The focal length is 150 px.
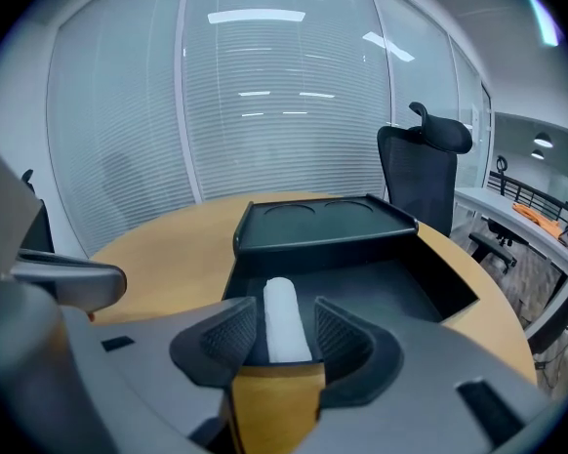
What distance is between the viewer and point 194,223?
0.398 metres

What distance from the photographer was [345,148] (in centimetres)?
67.1

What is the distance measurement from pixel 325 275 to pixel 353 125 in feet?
2.567

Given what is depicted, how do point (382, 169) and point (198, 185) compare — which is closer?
point (198, 185)

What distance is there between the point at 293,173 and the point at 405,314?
0.661 meters

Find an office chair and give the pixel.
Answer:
[424, 169]

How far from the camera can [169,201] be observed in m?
0.591

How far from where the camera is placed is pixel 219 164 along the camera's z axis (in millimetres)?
584

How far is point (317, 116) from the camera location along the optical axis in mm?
576

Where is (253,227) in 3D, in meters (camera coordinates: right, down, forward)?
(-0.040, 0.001, 0.190)

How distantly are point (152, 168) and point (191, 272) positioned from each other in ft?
2.051

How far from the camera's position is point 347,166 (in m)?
0.715

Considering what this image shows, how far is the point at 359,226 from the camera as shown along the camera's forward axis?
17.8cm

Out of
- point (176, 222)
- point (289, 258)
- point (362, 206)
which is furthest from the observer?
point (176, 222)

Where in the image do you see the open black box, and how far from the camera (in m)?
(408, 276), 0.165 m

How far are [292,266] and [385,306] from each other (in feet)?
0.395

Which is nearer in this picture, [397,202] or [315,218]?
[315,218]

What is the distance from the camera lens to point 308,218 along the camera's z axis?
0.684ft

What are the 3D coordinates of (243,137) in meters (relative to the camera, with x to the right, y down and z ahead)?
(-0.170, -0.380, 0.557)
